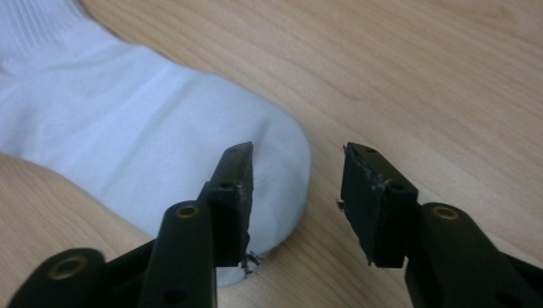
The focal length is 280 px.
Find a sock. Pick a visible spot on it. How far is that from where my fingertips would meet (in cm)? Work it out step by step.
Where the fingertips would meet: pixel (293, 170), depth ≈ 11.2 cm
Sock: pixel (123, 118), depth ≈ 15.1 cm
Ahead = object depth - fingertip depth = 15.1 - 11.2 = 3.9 cm
Right of the fingertips ≈ -8.9 cm
Down from the fingertips ≈ -2.6 cm
Total distance = √(ahead² + right² + down²) = √(3.9² + (-8.9)² + (-2.6)²) = 10.1 cm
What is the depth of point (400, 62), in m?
0.154
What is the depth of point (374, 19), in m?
0.162
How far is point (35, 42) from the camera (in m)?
0.167
